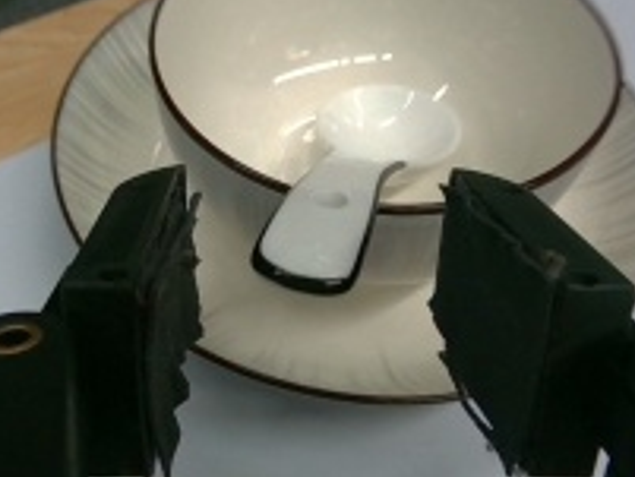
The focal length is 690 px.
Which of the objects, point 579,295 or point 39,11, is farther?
point 39,11

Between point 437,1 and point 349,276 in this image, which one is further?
point 437,1

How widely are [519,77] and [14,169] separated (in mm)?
165

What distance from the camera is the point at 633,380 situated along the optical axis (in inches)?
2.94

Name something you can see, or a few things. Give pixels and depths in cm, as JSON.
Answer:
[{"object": "bowl", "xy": [513, 61], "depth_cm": 19.8}, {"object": "spoon handle", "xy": [330, 232], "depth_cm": 12.5}]

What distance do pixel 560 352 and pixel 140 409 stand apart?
0.046 meters

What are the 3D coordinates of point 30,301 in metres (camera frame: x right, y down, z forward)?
(-0.085, 0.019, 0.197)

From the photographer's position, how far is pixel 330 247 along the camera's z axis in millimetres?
117

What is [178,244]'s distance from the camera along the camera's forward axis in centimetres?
8.8

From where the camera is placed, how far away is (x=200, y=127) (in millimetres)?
183

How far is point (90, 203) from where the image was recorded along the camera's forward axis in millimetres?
185

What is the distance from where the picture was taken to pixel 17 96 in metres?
0.274

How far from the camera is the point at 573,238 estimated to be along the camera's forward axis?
0.279 ft

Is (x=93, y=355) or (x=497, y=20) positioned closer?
(x=93, y=355)

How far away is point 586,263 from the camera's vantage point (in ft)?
0.259

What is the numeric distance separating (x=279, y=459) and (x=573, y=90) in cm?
12.0

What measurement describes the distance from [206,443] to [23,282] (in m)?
0.075

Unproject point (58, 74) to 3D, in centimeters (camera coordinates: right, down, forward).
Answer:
(-11.2, -7.1, 28.4)
